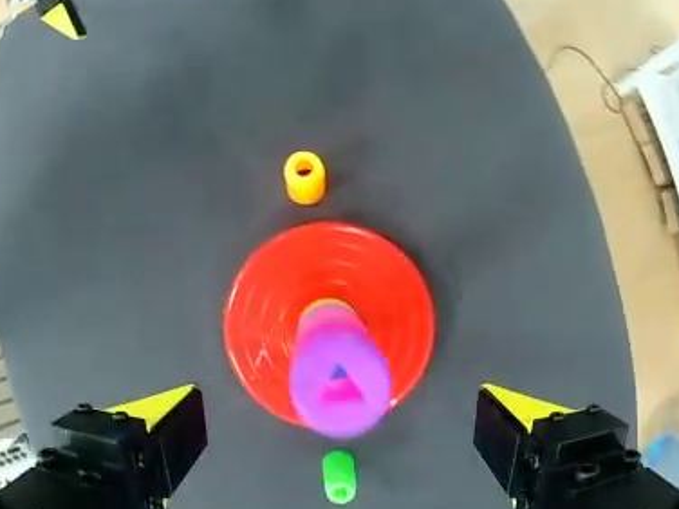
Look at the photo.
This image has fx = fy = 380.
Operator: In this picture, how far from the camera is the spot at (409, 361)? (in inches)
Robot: approx. 11.5 in
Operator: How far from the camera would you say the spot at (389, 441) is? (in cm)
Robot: approx. 30.4 cm
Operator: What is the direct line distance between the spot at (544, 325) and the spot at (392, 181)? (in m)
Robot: approx. 0.195 m
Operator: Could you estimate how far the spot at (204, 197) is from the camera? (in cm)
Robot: approx. 32.2 cm
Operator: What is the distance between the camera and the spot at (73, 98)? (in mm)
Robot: approx. 329 mm
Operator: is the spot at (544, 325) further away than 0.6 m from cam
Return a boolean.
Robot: false
